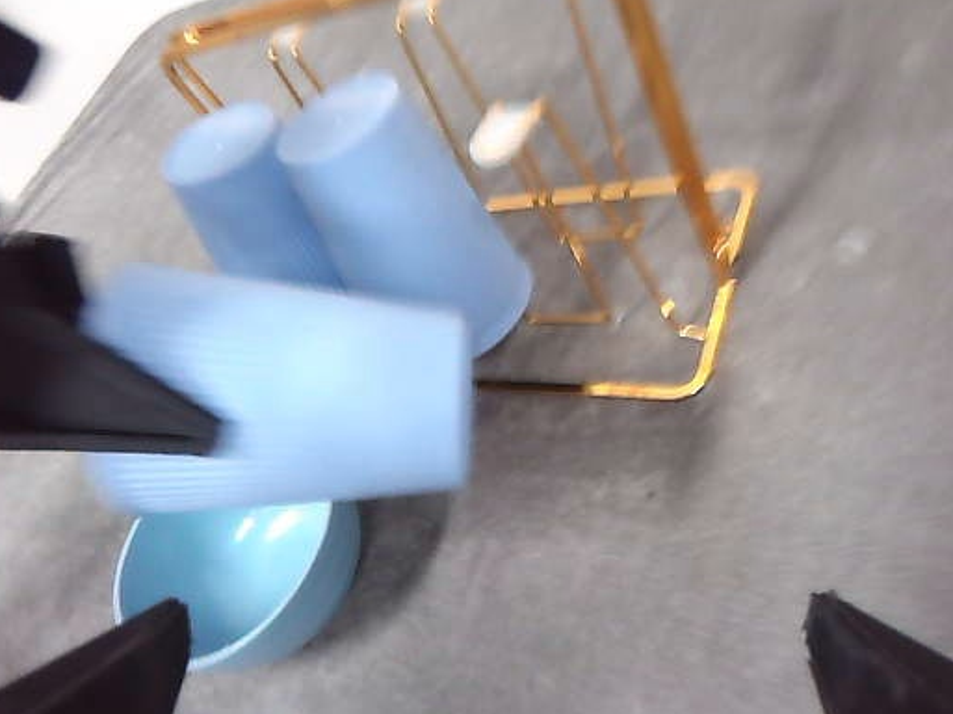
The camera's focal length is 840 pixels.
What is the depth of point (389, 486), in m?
0.247
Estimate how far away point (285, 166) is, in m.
0.335
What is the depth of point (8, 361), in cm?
19.7
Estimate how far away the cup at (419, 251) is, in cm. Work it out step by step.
Physical size ~ 12.7 cm
Opposite edges: (316, 99), (486, 349)
Size in pixels = sqrt((486 - 316)**2 + (349 - 99)**2) = 302 px
Distance from the camera = focal length * physical size / size in pixels = 840 * 12.7 / 302 = 35.3 cm
